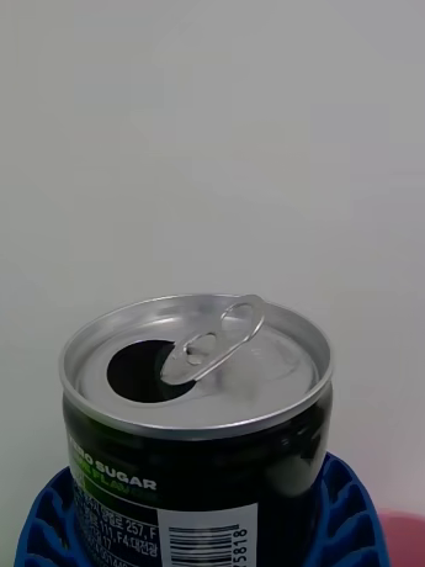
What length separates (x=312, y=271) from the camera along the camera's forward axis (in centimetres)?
26.9

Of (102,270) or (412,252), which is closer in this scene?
(102,270)

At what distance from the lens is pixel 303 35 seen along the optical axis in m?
0.240

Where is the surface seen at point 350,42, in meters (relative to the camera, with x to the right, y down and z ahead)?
(0.070, -0.122, 0.248)

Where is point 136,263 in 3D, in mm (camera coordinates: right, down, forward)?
(-37, -10, 234)

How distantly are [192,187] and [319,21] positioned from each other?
0.340 ft

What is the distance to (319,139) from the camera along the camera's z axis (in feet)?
0.830

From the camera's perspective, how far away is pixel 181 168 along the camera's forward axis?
23.3 centimetres

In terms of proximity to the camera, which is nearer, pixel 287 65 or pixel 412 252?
pixel 287 65

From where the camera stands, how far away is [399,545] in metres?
0.326

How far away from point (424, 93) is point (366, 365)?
0.159 metres

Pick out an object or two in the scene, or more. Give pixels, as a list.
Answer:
- aluminum can [196, 456]

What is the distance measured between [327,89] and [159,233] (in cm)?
11.3

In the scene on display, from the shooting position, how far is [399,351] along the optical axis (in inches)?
12.05

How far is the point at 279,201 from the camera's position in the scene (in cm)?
25.3

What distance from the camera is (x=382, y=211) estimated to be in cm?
27.5

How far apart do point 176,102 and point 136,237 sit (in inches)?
2.55

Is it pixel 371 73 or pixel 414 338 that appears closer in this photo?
pixel 371 73
